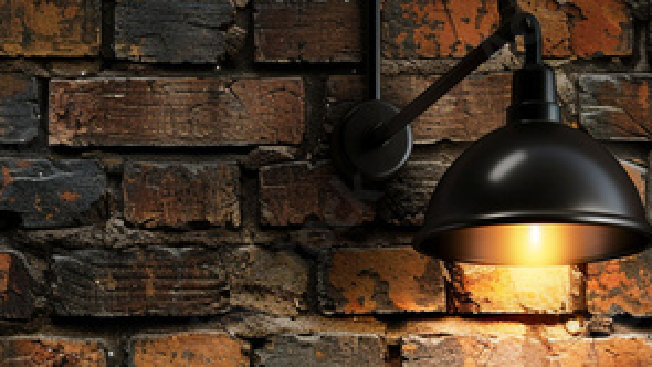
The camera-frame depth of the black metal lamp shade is 0.958 m.
